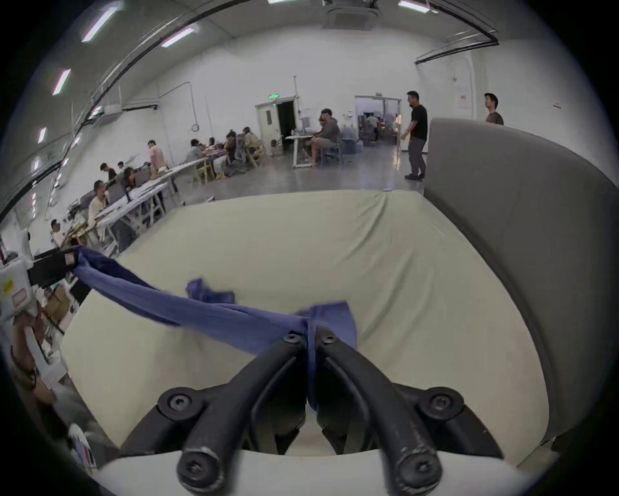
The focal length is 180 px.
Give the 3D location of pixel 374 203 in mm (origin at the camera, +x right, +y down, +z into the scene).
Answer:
(355, -244, 940)

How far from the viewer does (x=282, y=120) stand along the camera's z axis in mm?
5508

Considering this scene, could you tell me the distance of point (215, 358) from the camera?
1.136ft

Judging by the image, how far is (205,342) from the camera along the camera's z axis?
0.380 metres

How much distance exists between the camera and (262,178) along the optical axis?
11.925 ft

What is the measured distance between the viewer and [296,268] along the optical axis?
58.2 cm

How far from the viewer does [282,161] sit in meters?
4.984

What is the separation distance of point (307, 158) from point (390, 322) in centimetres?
457.4

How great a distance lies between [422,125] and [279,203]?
305.7 cm

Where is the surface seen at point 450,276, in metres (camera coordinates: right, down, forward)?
(0.452, 0.092, 0.471)

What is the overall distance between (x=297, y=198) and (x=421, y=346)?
983 millimetres

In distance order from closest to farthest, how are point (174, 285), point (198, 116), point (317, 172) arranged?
point (174, 285), point (317, 172), point (198, 116)

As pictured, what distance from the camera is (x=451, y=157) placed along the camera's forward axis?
25.99 inches

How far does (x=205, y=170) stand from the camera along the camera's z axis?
403.4cm

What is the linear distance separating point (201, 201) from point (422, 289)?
354.7cm

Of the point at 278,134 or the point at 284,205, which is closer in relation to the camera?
the point at 284,205

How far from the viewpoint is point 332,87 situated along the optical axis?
4627 millimetres

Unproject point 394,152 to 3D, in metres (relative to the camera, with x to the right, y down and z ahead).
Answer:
(3.083, -3.433, 5.588)

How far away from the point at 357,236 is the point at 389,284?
0.255 meters

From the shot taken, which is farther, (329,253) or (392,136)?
(392,136)

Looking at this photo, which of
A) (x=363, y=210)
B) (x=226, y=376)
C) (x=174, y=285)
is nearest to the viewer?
(x=226, y=376)

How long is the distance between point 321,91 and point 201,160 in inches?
201.91

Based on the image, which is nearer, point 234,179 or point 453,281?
point 453,281
